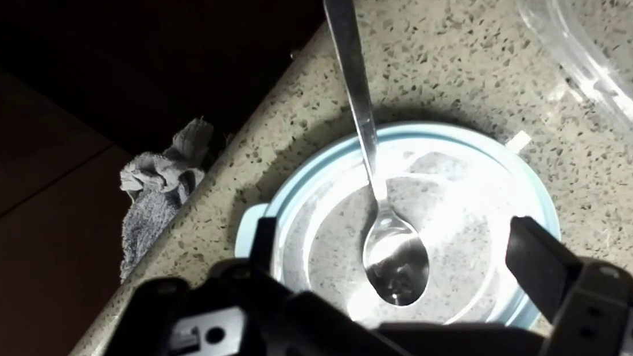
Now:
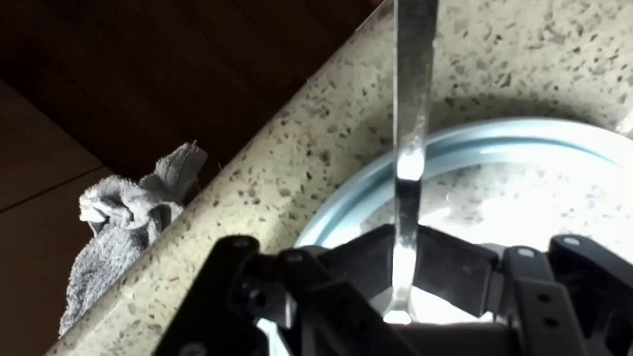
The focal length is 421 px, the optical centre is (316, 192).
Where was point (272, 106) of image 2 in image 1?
[263, 71]
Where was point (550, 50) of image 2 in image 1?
[451, 33]
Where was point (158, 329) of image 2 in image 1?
[201, 257]
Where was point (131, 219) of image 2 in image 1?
[164, 184]
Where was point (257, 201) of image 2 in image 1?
[260, 160]
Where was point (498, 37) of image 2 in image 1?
[414, 28]
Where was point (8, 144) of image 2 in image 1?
[27, 133]
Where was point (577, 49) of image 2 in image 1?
[471, 31]
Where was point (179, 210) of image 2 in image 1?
[201, 173]
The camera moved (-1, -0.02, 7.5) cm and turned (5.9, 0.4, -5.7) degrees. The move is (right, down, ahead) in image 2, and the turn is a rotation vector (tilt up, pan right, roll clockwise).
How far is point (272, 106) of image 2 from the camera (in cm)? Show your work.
Same point in image 1: (263, 71)
Lens distortion: small
Without the rotation = (263, 71) rotated by (-5.9, -0.4, 5.7) degrees = (271, 112)
Disparity in y = 112 - 106 = 6 px, too small to triangulate
Estimated depth ≈ 99.3 cm
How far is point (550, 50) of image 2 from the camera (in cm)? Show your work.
Same point in image 1: (451, 33)
Lens distortion: small
Without the rotation = (451, 33) rotated by (-5.9, -0.4, 5.7) degrees = (456, 94)
Disparity in x = 456 - 550 = -94 px
Pixels from centre = 456 - 316 = 140 px
Depth = (focal length · move right - pixels from centre · move ahead) / disparity = (421 · (-1) - 140 · 7.5) / (-94) = (-421 - 1050) / (-94) = -1471 / (-94) = 15.6 cm
